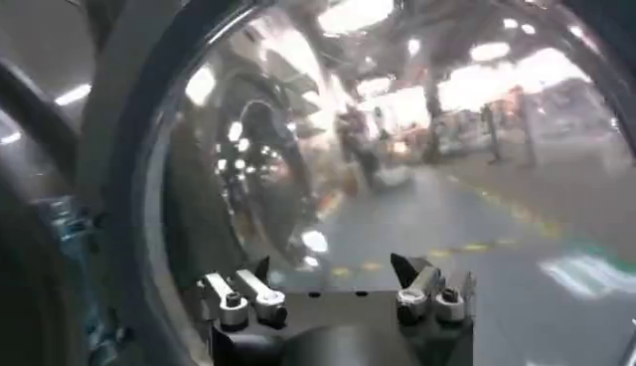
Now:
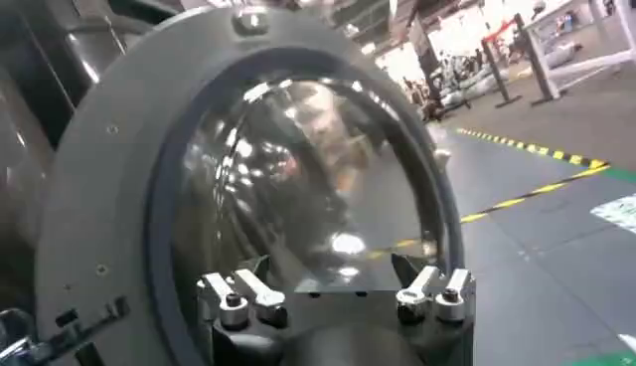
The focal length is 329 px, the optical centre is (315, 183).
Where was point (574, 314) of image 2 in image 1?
[497, 343]
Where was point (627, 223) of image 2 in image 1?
[562, 279]
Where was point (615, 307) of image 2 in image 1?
[530, 342]
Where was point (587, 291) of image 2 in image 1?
[513, 327]
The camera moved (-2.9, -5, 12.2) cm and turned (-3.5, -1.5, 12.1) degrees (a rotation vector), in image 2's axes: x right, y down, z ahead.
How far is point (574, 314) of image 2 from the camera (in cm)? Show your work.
In image 1: (497, 343)
Lens distortion: small
Corrected for the turn = (497, 343) rotated by (3.5, 1.5, -12.1) degrees = (531, 280)
Shift in x = 531 - 574 = -43 px
Pixels from centre = 531 - 315 = 216 px
Depth = (focal length * move right - pixels from centre * move ahead) / shift = (329 * (-2.9) - 216 * 12.2) / (-43) = (-954.1 - 2635.2) / (-43) = -3589.3 / (-43) = 83.5 cm
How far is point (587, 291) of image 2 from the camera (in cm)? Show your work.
In image 1: (513, 327)
Lens distortion: small
Corrected for the turn = (513, 327) rotated by (3.5, 1.5, -12.1) degrees = (544, 261)
Shift in x = 544 - 587 = -43 px
Pixels from centre = 544 - 315 = 229 px
Depth = (focal length * move right - pixels from centre * move ahead) / shift = (329 * (-2.9) - 229 * 12.2) / (-43) = (-954.1 - 2793.8) / (-43) = -3747.9 / (-43) = 87.2 cm
